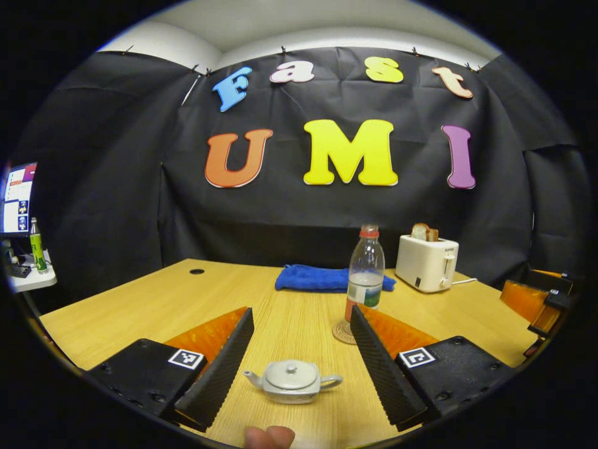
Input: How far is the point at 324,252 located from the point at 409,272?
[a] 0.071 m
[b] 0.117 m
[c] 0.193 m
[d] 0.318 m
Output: [d] 0.318 m
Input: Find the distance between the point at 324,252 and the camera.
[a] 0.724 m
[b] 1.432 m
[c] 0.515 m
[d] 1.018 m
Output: [a] 0.724 m
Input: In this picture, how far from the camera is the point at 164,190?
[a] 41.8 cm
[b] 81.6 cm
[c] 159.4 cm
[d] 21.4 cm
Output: [b] 81.6 cm
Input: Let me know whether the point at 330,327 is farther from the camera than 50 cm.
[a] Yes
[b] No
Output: [b] No
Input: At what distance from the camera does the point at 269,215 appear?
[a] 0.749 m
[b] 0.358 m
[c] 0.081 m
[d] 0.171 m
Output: [a] 0.749 m
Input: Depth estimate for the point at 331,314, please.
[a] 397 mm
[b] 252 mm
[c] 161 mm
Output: [a] 397 mm
